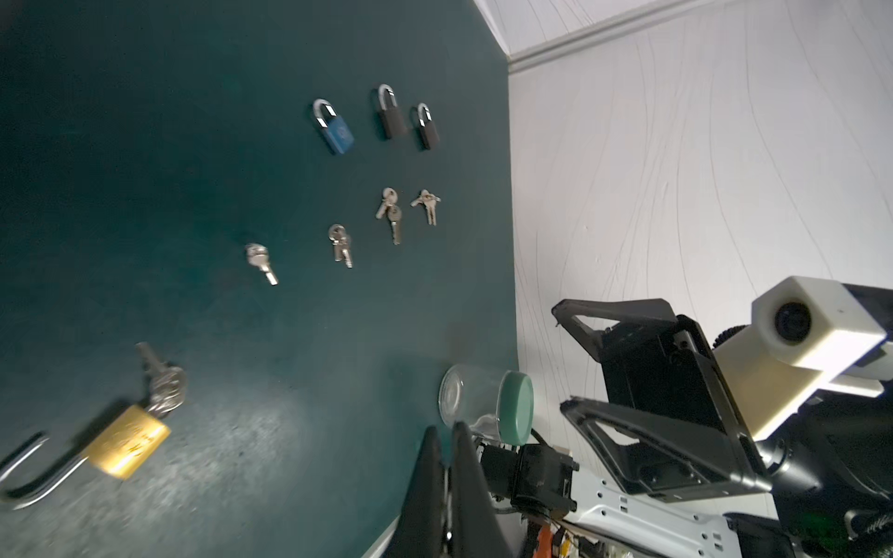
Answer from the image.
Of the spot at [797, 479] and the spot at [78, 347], the spot at [797, 479] is higher.
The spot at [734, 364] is 28cm above the table.
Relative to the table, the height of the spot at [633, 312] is 23cm.
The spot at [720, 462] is 26cm above the table.
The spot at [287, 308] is 0cm above the table.
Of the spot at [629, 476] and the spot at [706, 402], the spot at [706, 402] is higher.
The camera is 23cm above the table.
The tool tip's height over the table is 18cm.
